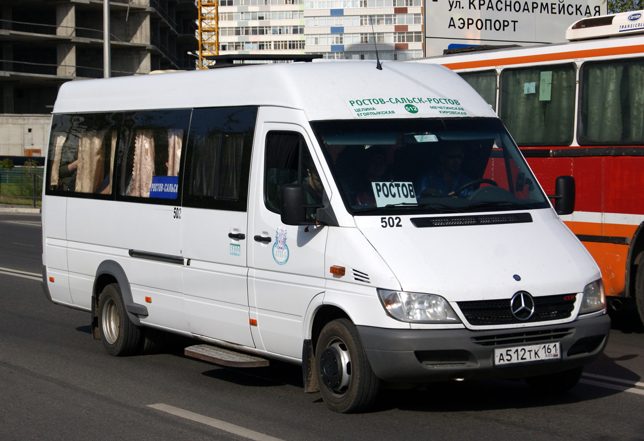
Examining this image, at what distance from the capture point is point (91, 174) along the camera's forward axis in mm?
9414

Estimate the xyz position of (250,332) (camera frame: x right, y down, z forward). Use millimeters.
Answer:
(-580, 909, 7082)

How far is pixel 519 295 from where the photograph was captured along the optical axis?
19.3 ft

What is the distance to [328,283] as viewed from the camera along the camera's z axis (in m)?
6.29

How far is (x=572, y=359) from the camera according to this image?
6062mm

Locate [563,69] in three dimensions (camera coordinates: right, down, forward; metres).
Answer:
(2.82, -1.77, 10.23)

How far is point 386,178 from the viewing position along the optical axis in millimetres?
6520

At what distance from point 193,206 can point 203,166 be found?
371 millimetres

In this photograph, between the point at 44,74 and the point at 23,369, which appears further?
the point at 44,74

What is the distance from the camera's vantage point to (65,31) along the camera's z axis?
6775 centimetres

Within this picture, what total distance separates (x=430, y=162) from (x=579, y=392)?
216 cm

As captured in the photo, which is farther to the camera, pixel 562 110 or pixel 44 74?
pixel 44 74

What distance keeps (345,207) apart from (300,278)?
0.70 m

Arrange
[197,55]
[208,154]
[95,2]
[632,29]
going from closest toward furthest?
1. [208,154]
2. [632,29]
3. [197,55]
4. [95,2]

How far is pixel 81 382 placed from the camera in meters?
7.60

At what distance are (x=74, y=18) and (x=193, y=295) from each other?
214 feet

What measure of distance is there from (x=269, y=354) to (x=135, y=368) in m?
1.90

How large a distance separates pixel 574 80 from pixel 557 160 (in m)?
0.95

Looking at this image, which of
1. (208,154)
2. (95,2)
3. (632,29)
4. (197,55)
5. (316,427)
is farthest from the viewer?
(95,2)

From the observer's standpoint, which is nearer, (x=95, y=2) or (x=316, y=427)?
(x=316, y=427)

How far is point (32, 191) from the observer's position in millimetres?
39156

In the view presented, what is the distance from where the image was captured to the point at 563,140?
33.3 feet

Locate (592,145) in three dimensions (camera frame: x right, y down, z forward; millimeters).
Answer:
(3039, -849, 9828)
